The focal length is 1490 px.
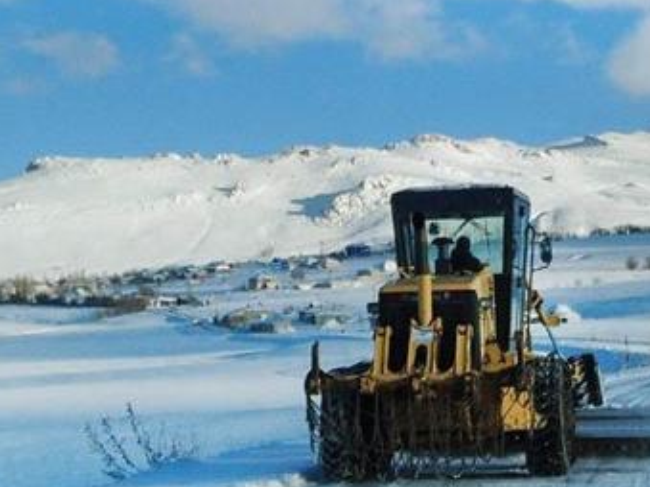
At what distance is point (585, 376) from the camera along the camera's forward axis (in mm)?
17582

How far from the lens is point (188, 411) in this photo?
92.9 feet

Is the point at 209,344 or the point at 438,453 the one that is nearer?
the point at 438,453

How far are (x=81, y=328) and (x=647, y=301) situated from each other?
2939 centimetres

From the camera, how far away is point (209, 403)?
29923 mm

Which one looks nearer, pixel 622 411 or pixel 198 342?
pixel 622 411

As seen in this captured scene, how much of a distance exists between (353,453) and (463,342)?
4.99ft

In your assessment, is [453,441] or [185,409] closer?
[453,441]

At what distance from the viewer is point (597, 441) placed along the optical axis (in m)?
17.5

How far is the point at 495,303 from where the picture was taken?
15.7 m

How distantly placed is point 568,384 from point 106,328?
5918 cm

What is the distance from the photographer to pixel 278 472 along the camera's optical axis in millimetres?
14690

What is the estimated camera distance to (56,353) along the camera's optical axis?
57590mm

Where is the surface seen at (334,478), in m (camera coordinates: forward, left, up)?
(14.60, -0.09, -2.30)

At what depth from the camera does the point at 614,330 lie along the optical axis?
4844cm

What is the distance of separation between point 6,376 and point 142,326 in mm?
28351

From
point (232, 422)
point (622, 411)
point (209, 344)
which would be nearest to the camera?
point (622, 411)

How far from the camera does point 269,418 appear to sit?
2518 centimetres

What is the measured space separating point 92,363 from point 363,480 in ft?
117

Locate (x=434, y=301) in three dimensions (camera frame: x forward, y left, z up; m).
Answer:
(14.87, -1.09, -0.59)

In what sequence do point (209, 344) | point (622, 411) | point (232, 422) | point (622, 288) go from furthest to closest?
point (622, 288)
point (209, 344)
point (232, 422)
point (622, 411)

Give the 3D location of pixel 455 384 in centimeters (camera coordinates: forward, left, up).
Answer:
(1408, -124, -134)

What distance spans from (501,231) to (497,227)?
59 mm
